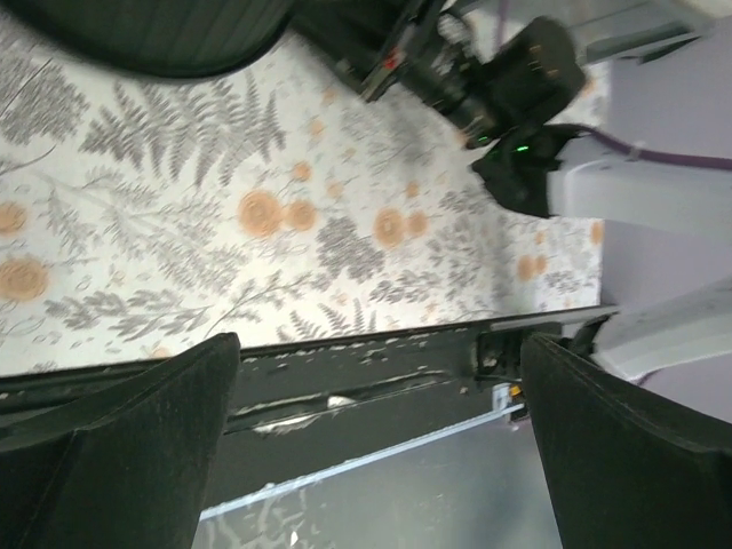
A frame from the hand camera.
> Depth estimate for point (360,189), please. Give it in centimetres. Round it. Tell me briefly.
Around 49 centimeters.
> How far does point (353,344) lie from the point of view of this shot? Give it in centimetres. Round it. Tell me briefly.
Estimated at 50 centimeters.
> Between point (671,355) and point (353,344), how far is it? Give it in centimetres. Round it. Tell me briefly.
Best guess: 31 centimeters.
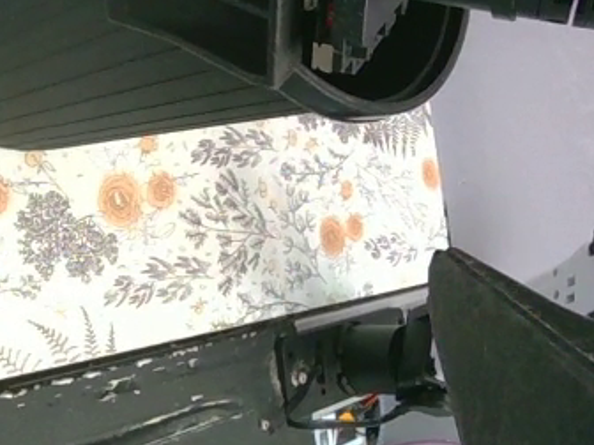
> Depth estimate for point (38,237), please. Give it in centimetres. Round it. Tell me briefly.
Around 49 centimeters.
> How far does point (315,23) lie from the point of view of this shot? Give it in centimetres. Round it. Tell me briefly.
Estimated at 23 centimeters.
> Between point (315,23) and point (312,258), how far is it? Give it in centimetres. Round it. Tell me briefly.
Best guess: 50 centimeters.
